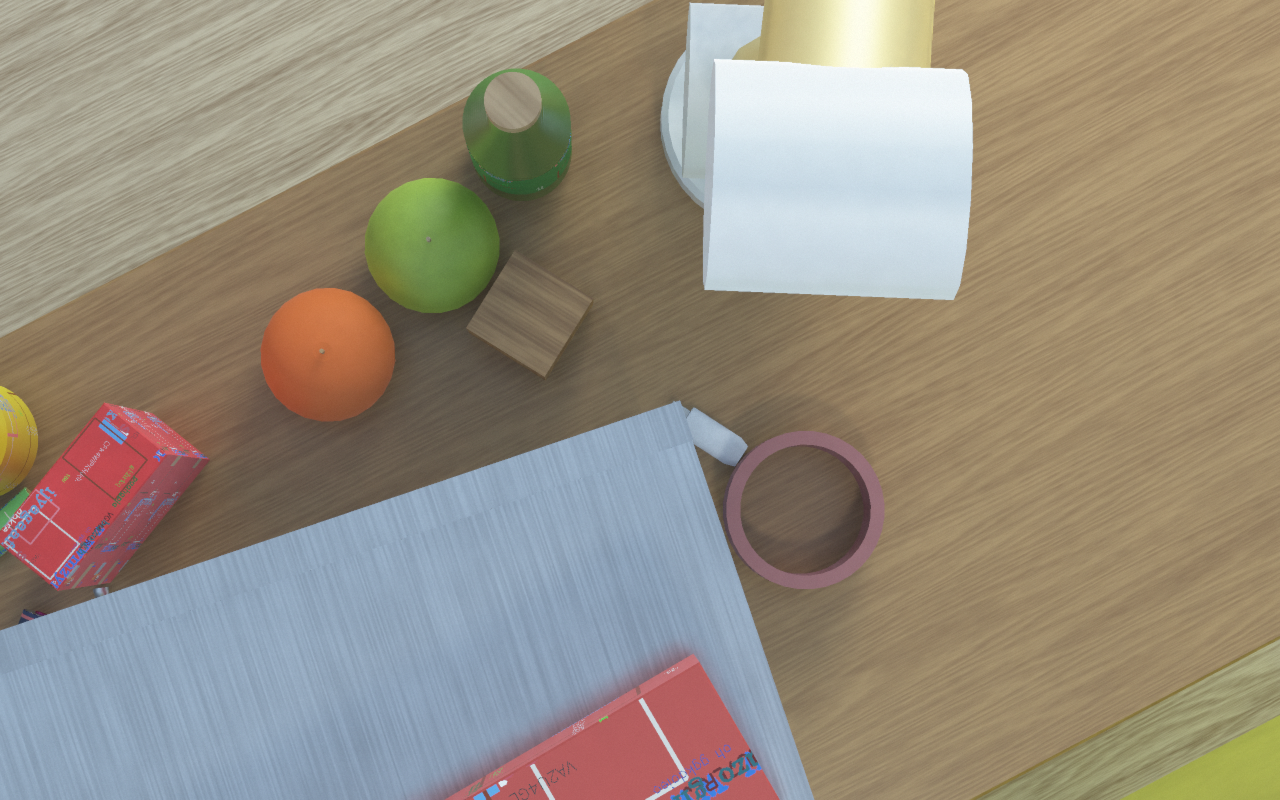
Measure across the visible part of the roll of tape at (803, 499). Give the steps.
Physical size ≈ 9.1 cm
Edge pixels: (803, 431), (803, 588)
Size in pixels = 588 − 431 = 157 px
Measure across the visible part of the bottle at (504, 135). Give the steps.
Physical size ≈ 5.8 cm
Edge pixels: (464, 135), (570, 135)
Size in pixels = 570 − 464 = 106 px
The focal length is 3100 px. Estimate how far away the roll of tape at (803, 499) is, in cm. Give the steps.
Depth = focal length × physical size / size in pixels = 3100 × 9.1 / 157 = 179.7 cm
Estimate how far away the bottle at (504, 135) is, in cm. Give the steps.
Depth = focal length × physical size / size in pixels = 3100 × 5.8 / 106 = 169.6 cm
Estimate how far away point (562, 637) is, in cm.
125.3
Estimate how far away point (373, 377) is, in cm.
178.6
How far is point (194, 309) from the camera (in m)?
1.844
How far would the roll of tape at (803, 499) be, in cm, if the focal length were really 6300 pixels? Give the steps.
Depth = focal length × physical size / size in pixels = 6300 × 9.1 / 157 = 365.2 cm
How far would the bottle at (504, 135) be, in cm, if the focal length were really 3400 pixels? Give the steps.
Depth = focal length × physical size / size in pixels = 3400 × 5.8 / 106 = 186.0 cm
